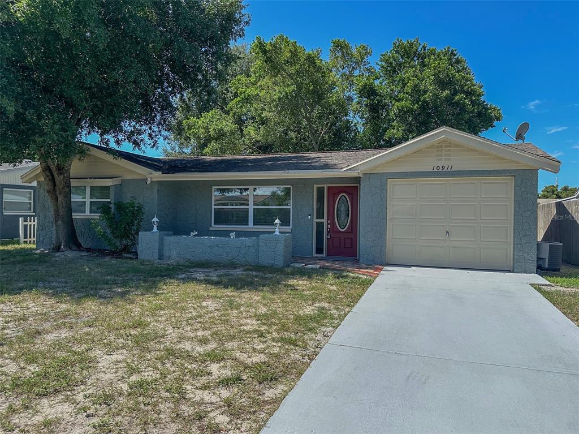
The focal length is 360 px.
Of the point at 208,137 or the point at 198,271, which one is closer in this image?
the point at 198,271

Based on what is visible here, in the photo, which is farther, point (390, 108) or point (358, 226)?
point (390, 108)

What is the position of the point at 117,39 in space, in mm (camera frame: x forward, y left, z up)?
(9742, 4598, 4757)

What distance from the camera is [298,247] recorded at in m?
11.6

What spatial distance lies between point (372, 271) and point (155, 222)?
642 cm

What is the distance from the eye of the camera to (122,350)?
4086mm

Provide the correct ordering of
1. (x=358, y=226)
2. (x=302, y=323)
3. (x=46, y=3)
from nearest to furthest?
(x=302, y=323) → (x=46, y=3) → (x=358, y=226)

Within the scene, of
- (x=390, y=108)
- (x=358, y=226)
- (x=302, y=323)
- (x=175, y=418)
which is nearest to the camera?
(x=175, y=418)

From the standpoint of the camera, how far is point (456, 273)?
8.74m

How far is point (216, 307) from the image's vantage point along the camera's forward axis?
5.80 m

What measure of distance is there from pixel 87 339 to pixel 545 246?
1027 cm

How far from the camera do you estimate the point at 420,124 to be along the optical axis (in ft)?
67.6

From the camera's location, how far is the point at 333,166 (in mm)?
10797

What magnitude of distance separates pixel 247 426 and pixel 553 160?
863 centimetres

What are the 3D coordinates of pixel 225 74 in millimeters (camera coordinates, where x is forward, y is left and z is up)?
(13695, 2417, 5367)

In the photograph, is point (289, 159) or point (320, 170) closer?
point (320, 170)

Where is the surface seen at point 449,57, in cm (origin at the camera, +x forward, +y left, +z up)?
(2312, -1020, 1011)

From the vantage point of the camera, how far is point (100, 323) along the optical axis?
4965mm

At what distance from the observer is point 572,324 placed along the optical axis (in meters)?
5.09

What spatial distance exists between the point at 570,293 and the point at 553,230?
687 centimetres

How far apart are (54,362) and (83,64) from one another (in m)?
8.39

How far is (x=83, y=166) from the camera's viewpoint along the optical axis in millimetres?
13023

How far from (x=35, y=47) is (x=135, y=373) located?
9.21 m
